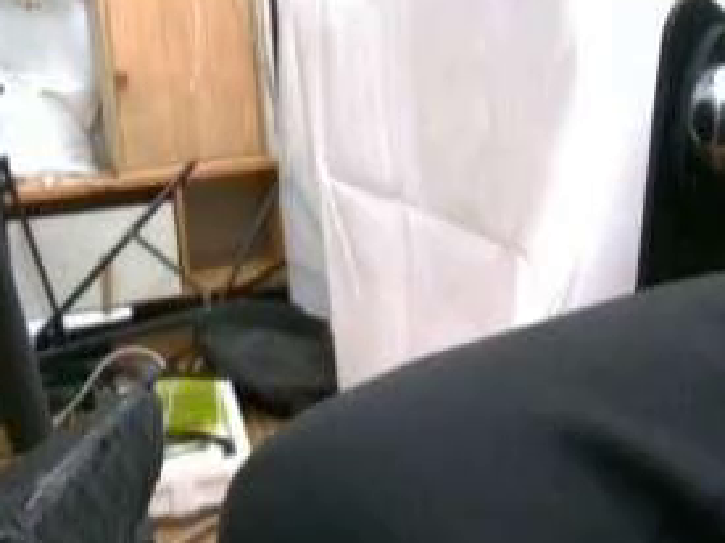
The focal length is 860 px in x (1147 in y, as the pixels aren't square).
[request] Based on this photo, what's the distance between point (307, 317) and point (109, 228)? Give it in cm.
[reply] 57 centimetres or so.
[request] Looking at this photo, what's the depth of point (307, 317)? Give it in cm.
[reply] 216 centimetres.
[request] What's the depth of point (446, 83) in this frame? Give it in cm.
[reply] It's roughly 131 centimetres from the lens.
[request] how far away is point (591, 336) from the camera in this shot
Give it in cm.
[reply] Point (591, 336) sits about 37 centimetres away.
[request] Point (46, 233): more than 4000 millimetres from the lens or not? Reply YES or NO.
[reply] NO.
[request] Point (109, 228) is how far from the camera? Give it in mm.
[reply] It's about 2310 millimetres away.
